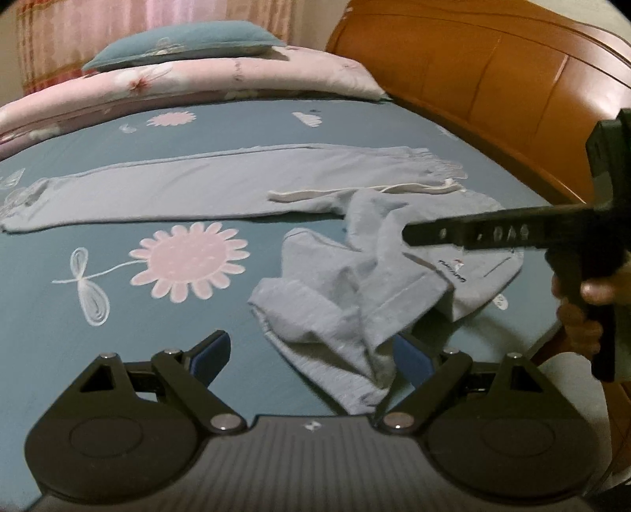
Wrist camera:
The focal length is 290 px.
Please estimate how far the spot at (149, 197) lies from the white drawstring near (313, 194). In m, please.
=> about 0.257 meters
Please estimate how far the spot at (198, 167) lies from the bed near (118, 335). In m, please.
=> about 0.347 meters
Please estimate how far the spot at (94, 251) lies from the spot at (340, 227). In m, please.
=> about 0.338 meters
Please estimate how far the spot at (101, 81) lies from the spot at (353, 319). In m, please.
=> about 1.031 meters
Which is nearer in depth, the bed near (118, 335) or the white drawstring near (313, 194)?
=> the bed
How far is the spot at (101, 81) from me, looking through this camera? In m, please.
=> about 0.614 meters
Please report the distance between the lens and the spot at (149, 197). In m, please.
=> about 0.398 meters
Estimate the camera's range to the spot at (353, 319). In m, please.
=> about 0.212 meters
